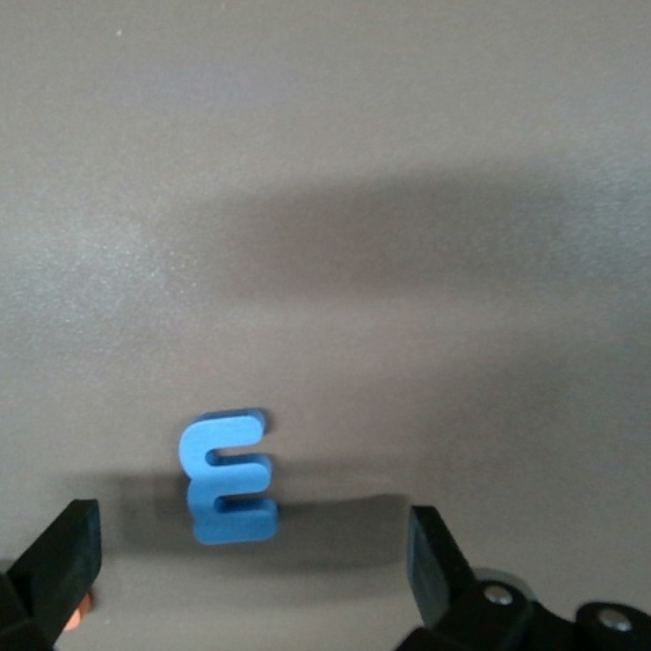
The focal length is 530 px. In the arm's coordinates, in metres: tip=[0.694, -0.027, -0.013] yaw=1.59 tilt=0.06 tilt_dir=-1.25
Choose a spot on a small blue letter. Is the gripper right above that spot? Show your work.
Small blue letter: pixel (224, 521)
Spot straight below the gripper: (254, 530)
Gap right in the picture ≈ -0.006 m
Gap up in the picture ≈ 0.010 m
Picture right, in the arm's axes = (cos(yaw), sin(yaw)) = (cos(1.59), sin(1.59)) = (-0.019, 1.000)
Picture up, in the arm's axes = (-sin(yaw), cos(yaw)) = (-1.000, -0.019)
Move = gap right * picture right + gap up * picture up = -0.006 * (-0.019, 1.000) + 0.010 * (-1.000, -0.019) = (-0.010, -0.006) m
Target = tip + move = (0.694, -0.027) + (-0.010, -0.006) = (0.684, -0.033) m
Distance to move = sqrt((-0.010)^2 + (-0.006)^2) = 0.012 m
Lined up (within 0.02 m)? 0.012 < 0.02, so yes
